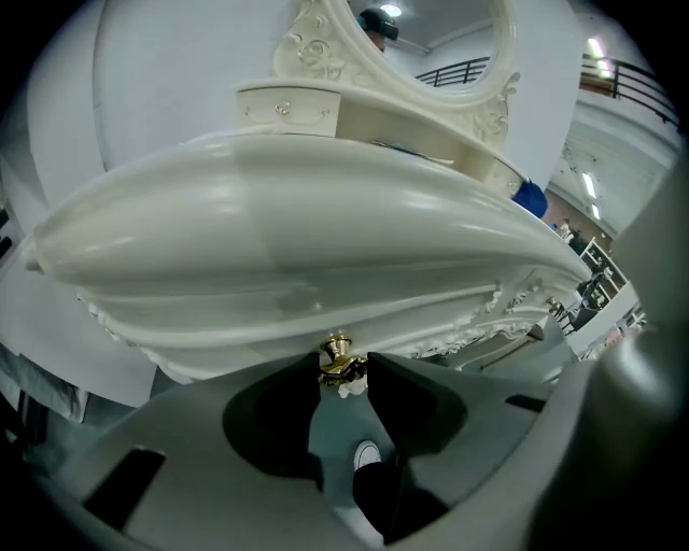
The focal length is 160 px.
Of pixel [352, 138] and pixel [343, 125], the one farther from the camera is pixel [352, 138].
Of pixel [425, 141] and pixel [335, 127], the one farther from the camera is pixel [425, 141].
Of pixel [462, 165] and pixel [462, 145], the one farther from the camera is pixel [462, 165].
